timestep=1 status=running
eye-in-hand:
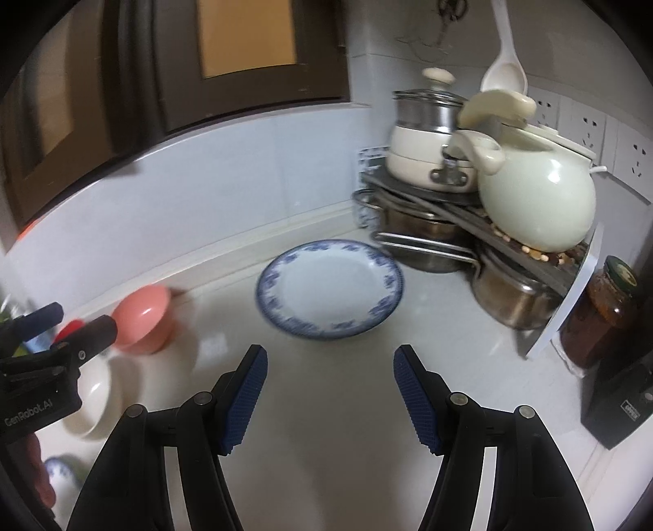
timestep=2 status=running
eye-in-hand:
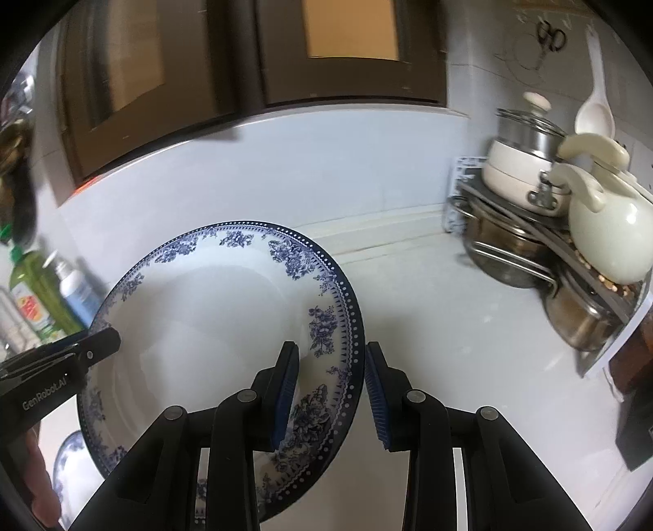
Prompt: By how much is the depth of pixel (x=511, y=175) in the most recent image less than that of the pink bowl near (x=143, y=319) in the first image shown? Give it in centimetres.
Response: 5.3 cm.

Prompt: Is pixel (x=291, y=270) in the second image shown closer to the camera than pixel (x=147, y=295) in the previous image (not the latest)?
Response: Yes.

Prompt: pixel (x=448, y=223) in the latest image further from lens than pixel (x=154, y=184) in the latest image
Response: Yes.

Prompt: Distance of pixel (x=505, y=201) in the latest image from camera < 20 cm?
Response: No.

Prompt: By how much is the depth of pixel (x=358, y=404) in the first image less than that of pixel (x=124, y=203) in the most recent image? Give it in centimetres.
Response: 4.5 cm.

